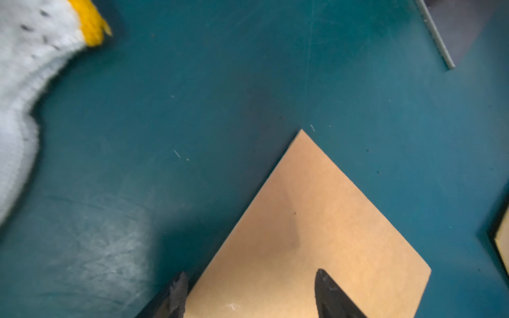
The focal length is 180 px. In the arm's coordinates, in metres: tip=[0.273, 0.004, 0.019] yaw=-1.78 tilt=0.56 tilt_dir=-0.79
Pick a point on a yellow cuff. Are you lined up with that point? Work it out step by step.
Yellow cuff: at (94, 24)
Going straight down, the gripper lands at: (244, 263)
Gap right in the image ≈ -0.069 m
Gap up in the image ≈ 0.112 m
Image right, in the arm's axes = (cos(yaw), sin(yaw)) = (cos(-1.78), sin(-1.78)) = (-0.208, -0.978)
Image up, in the arm's axes = (-sin(yaw), cos(yaw)) = (0.978, -0.208)
Move = gap right × image right + gap up × image up = -0.069 × (-0.208, -0.978) + 0.112 × (0.978, -0.208) = (0.124, 0.044) m
Target = tip + move = (0.273, 0.004) + (0.124, 0.044) = (0.397, 0.048) m
Length of the move = √(0.124² + 0.044²) = 0.132 m
Lined up (within 0.02 m)? 0.132 ≥ 0.02, so no
